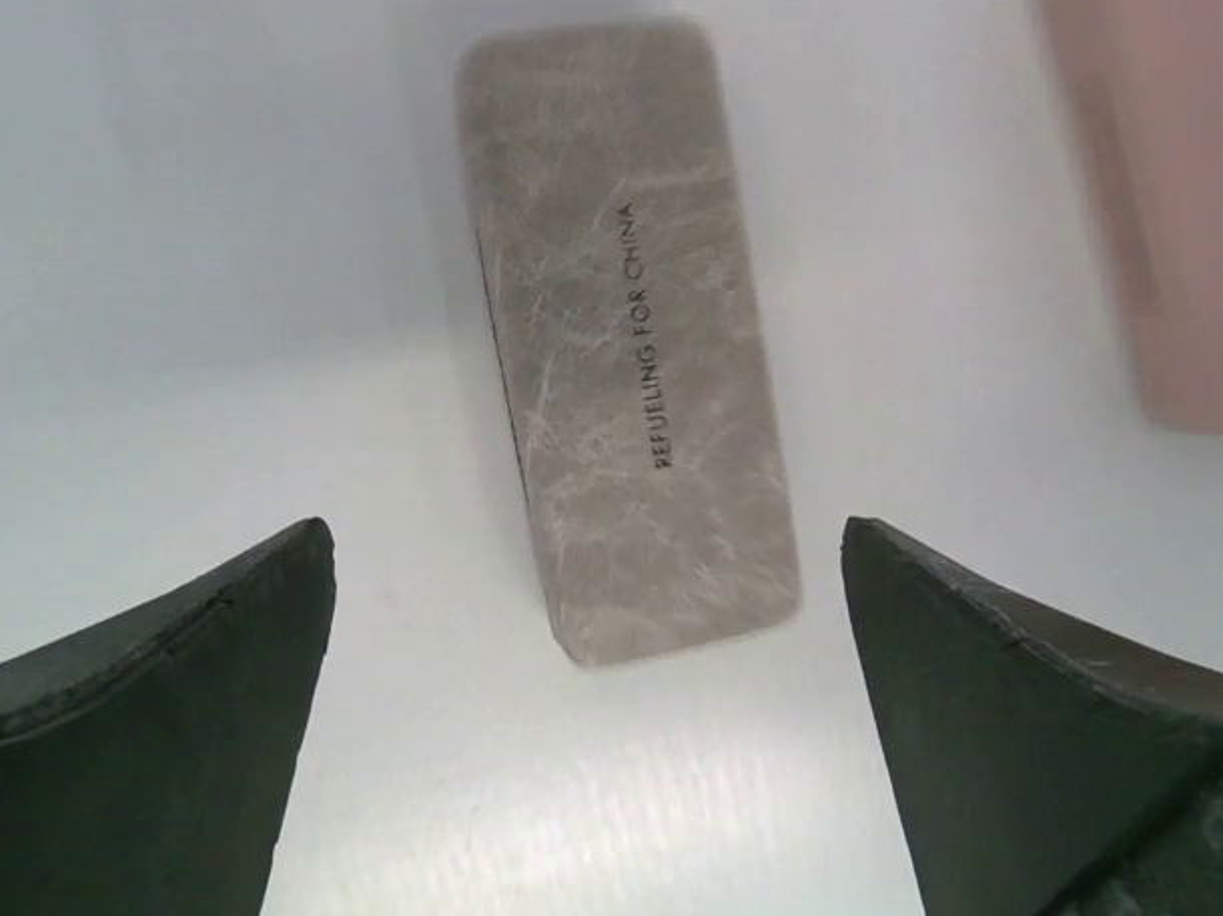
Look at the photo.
longest extent of the grey-brown case near (628, 337) (cm) = 15.5
camera depth of the grey-brown case near (628, 337) (cm) = 21.4
grip width for the grey-brown case near (628, 337) (cm) = 6.6
the pink case near (1217, 177) to the grey-brown case near (628, 337) straight line (cm) = 18.5
the pink case near (1217, 177) z-depth (cm) = 25.0
